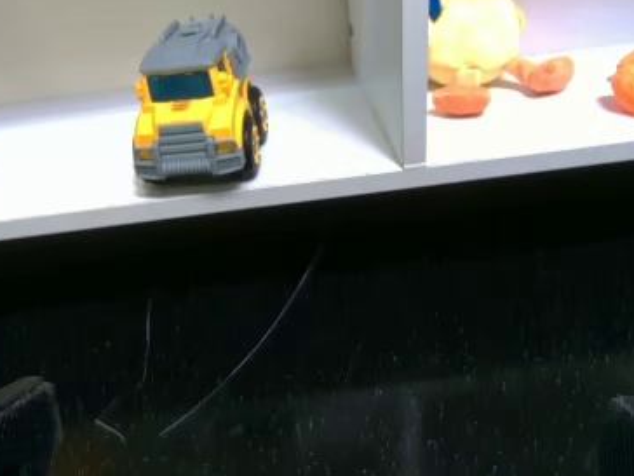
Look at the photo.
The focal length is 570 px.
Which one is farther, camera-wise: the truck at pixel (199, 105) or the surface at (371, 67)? The surface at (371, 67) is further.
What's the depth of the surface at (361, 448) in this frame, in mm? Estimated at 263 mm.
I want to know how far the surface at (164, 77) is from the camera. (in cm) 29.7 cm from the camera.
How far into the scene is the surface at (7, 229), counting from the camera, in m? Estimated at 0.289 m.
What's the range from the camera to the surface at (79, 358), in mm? I'd say 329 mm.
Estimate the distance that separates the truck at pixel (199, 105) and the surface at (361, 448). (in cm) The distance is about 18.7 cm.
